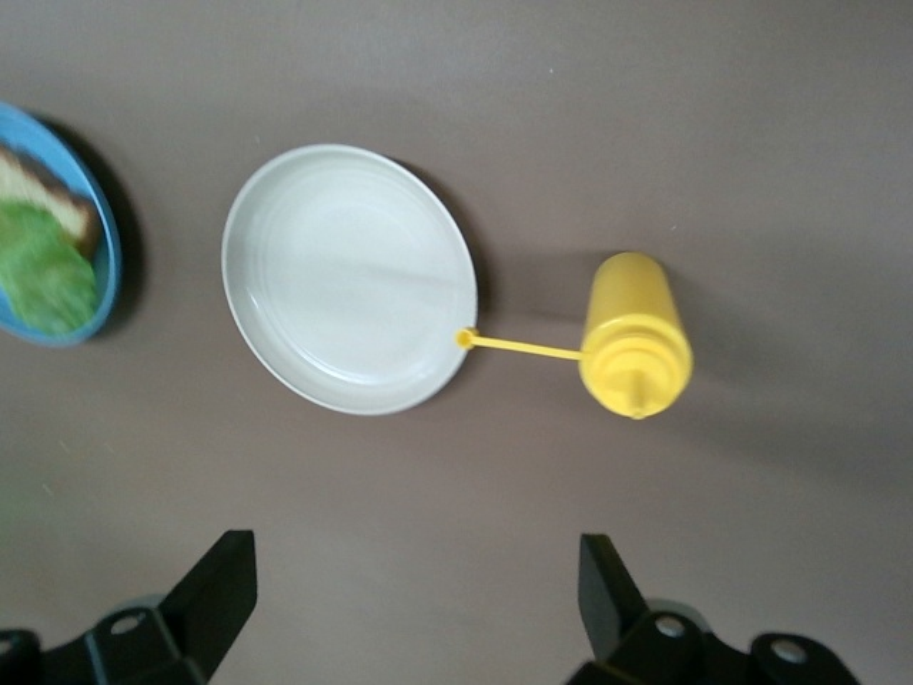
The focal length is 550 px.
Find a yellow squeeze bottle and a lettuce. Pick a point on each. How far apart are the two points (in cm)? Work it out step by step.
Yellow squeeze bottle: at (635, 363), depth ≈ 23.3 cm
Lettuce: at (46, 277), depth ≈ 45.1 cm
Gap in the image plane ≈ 42.0 cm
Depth gap = 45.1 − 23.3 = 21.8 cm
Total distance = √(gap in the image plane² + depth gap²) = √(42.0² + 21.8²) = 47.3 cm
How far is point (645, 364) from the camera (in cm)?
23.2
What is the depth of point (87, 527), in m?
0.618
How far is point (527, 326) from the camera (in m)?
0.398
